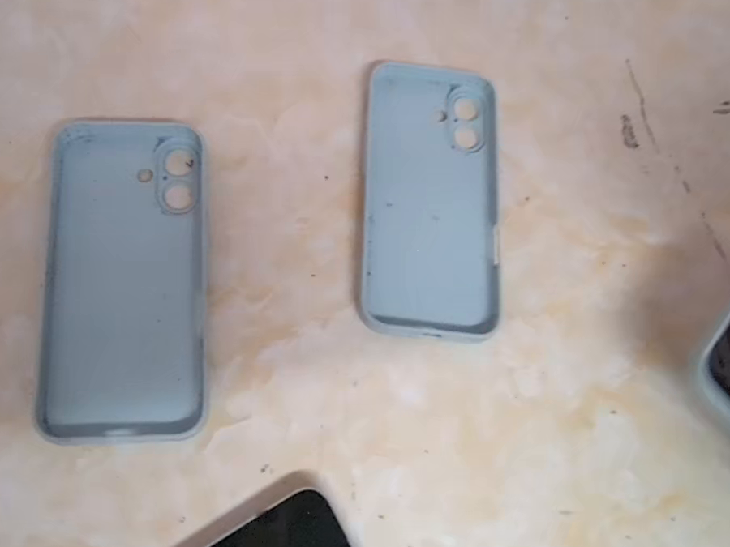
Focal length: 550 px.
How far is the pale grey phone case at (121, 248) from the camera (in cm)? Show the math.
Actual size ≈ 15.1 cm
Opposite edges: (120, 440), (123, 121)
Size in the image = √((123 − 120)² + (440 − 121)²) = 319 px
Distance = focal length × actual size ÷ size in the image = 550 × 15.1 ÷ 319 = 26.0 cm
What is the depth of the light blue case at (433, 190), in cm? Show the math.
Actual size ≈ 15.2 cm
Opposite edges: (428, 336), (438, 68)
Size in the image = √((438 − 428)² + (336 − 68)²) = 268 px
Distance = focal length × actual size ÷ size in the image = 550 × 15.2 ÷ 268 = 31.2 cm
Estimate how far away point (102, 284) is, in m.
0.261
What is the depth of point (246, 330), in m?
0.268
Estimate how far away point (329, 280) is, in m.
0.282
